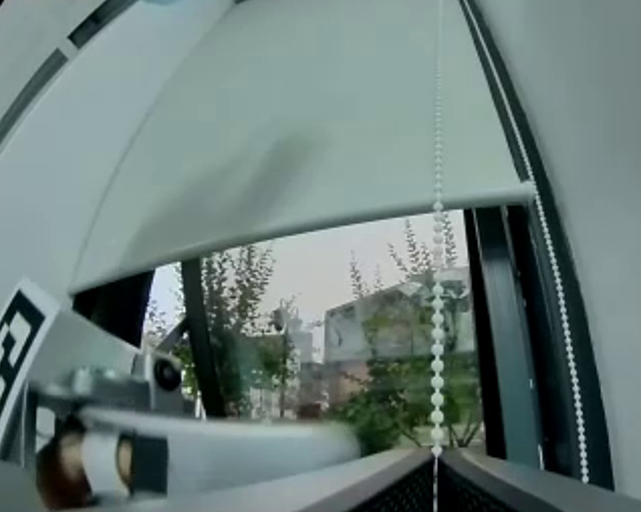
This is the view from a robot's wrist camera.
The point at column 521, row 504 appears at a camera distance of 4.6 cm.
The point at column 186, row 144 has a depth from the camera of 52.9 cm.
The camera sees the point at column 460, row 41 at a depth of 39.9 cm.
The distance from the camera to the point at column 539, row 480 comes out to 5.4 cm.
The image puts the point at column 383, row 81 at a depth of 40.0 cm.
Of the point at column 470, row 176 and the point at column 531, row 454, the one sitting further away is the point at column 470, row 176.
